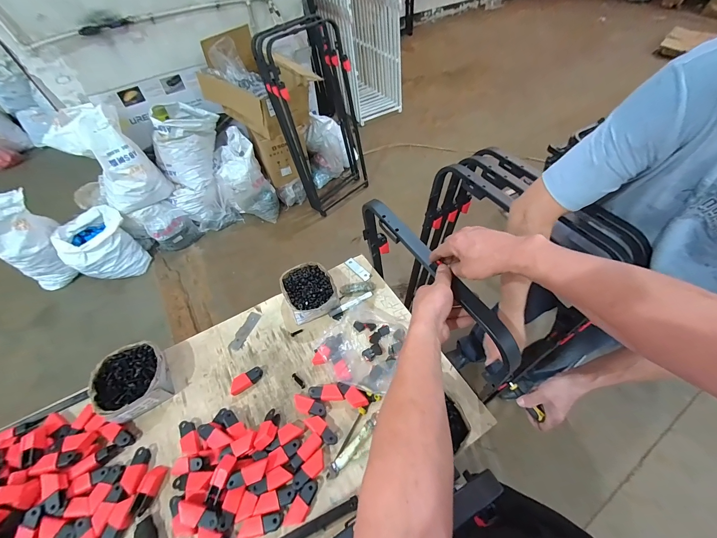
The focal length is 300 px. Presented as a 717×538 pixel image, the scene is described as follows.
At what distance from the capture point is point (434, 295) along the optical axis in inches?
18.41

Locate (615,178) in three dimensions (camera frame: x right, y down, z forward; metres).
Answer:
(0.412, -0.146, 0.484)

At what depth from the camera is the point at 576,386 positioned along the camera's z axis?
21.66 inches

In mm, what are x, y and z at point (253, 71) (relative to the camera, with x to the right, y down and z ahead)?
(-678, -1278, 1946)

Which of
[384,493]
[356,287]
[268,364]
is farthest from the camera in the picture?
[356,287]

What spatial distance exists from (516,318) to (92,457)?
973 mm

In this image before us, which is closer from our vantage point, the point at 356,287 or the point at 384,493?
the point at 384,493

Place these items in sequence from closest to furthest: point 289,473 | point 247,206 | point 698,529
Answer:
point 289,473 → point 698,529 → point 247,206

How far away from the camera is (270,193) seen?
214.9 cm

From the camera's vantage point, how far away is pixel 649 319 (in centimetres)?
30.1

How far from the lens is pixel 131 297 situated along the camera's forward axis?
1712 millimetres

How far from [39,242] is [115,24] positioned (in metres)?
1.24

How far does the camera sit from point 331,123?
226.0cm

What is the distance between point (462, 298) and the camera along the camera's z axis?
0.53 meters

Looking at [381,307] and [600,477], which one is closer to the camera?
[381,307]

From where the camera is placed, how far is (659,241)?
56.7 centimetres

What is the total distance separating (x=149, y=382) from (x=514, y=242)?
0.83m

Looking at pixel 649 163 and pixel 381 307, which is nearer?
pixel 649 163

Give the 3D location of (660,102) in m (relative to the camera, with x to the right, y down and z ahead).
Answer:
(0.417, -0.230, 0.415)

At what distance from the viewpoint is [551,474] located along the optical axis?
1.26 meters

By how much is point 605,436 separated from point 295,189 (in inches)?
86.52

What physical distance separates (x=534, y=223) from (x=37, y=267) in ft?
7.83

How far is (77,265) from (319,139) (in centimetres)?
169.0
